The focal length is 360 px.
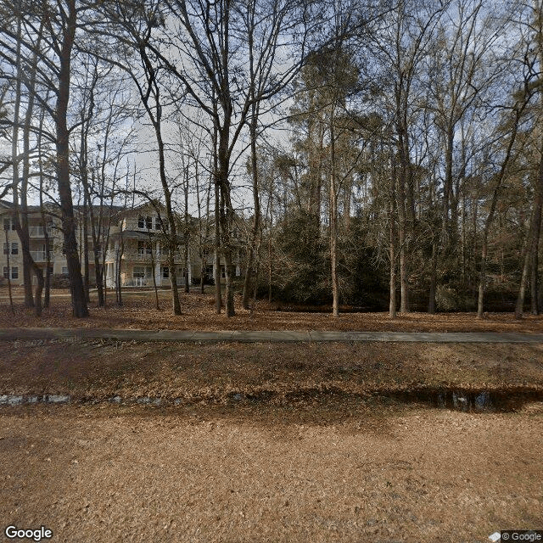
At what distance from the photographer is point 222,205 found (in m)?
12.4

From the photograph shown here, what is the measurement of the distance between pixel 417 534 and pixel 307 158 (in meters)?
20.9

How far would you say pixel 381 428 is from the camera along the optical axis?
535 centimetres

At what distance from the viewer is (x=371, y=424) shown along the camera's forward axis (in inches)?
217

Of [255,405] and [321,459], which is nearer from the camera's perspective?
[321,459]

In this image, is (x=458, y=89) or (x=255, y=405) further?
(x=458, y=89)

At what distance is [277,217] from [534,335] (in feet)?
47.0

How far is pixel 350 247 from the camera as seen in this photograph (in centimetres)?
1891

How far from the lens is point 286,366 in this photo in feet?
26.0

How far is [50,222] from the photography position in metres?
15.8

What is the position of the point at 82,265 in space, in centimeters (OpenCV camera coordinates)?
(-2100, -61, 3966)

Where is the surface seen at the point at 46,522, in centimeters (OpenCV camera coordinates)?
(-190, 212, 301)

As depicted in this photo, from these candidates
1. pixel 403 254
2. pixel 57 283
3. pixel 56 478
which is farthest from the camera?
pixel 57 283

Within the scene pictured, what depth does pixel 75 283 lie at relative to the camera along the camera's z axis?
473 inches

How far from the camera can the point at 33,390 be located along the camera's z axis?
685 cm

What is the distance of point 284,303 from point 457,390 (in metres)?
14.7

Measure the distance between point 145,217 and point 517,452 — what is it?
1914 centimetres

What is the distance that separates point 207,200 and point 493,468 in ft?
52.8

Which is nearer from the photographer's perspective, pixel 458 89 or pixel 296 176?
pixel 458 89

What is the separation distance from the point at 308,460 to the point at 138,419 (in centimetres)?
283

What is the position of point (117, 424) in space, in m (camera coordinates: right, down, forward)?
(-2.28, 2.27, 5.28)

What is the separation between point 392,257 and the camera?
567 inches

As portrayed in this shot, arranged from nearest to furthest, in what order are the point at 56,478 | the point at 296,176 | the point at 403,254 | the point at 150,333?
the point at 56,478, the point at 150,333, the point at 403,254, the point at 296,176
